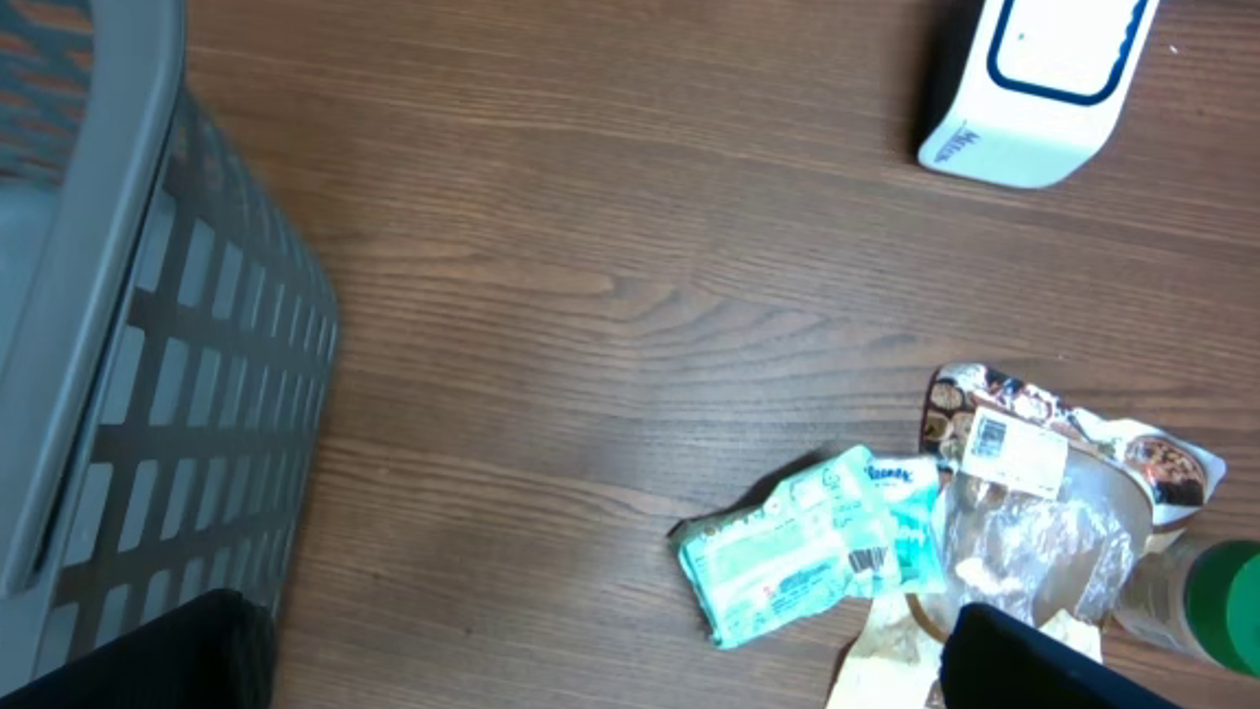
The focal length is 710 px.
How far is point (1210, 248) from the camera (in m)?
0.443
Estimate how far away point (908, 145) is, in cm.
44.2
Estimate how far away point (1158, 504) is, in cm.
39.0
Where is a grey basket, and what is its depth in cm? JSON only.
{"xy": [121, 305], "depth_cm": 15.9}
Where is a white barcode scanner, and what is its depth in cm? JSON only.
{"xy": [1044, 42], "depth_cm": 37.5}
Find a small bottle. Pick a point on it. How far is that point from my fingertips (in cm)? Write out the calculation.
Where the fingertips would meet: pixel (595, 634), depth ≈ 9.5 cm
Small bottle: pixel (1208, 602), depth ≈ 35.0 cm
Ahead = object depth - fingertip depth = 35.0 - 9.5 = 25.5 cm
Right of the fingertips ≈ 30.3 cm
Down from the fingertips ≈ 7.6 cm
Distance = sqrt(ahead^2 + right^2 + down^2) = sqrt(25.5^2 + 30.3^2 + 7.6^2) = 40.3 cm
